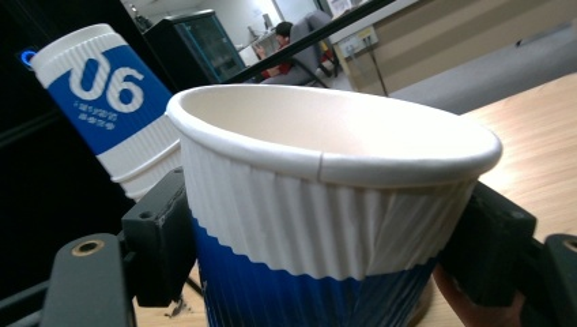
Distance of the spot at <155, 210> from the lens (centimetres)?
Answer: Approximately 7.0 cm
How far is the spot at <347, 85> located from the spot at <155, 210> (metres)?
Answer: Approximately 3.170 m
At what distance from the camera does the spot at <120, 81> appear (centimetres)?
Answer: Approximately 19.2 cm
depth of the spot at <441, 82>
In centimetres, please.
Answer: Approximately 205.9 cm
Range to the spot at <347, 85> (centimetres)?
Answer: Approximately 306.2 cm
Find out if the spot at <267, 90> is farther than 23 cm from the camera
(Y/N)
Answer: N
